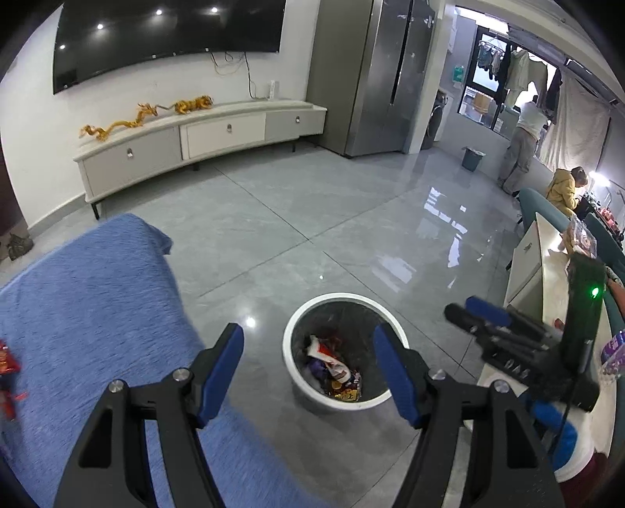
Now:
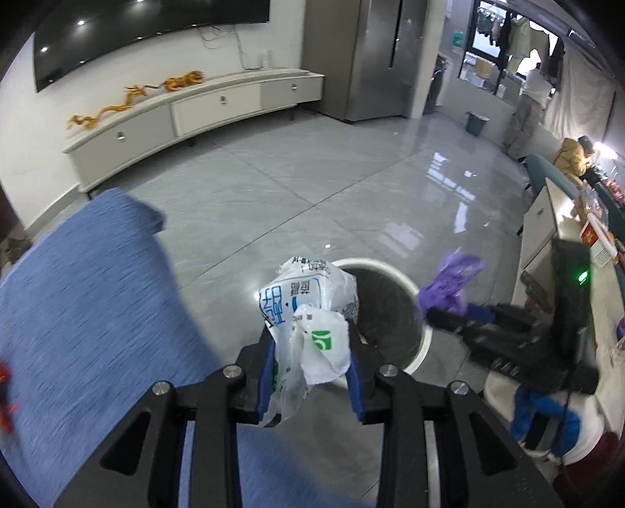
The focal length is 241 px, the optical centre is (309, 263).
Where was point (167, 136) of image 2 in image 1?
[174, 159]
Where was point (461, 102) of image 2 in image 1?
[459, 137]
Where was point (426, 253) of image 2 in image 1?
[414, 288]
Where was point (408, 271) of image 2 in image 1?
[396, 306]
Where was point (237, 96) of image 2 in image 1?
[243, 125]
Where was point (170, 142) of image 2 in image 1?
[177, 164]
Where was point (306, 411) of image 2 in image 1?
[291, 431]
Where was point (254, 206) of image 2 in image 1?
[252, 236]
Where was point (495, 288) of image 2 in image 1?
hidden
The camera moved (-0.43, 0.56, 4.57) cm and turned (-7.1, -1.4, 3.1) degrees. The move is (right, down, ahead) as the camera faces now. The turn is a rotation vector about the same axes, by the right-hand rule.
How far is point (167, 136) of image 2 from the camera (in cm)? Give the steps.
Same point in image 1: (174, 159)
Lens distortion: too large to triangulate
Estimated depth ~ 102.9 cm
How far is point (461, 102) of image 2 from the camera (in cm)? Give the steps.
Same point in image 1: (459, 137)
Lens distortion: too large to triangulate
Estimated depth ~ 240.0 cm
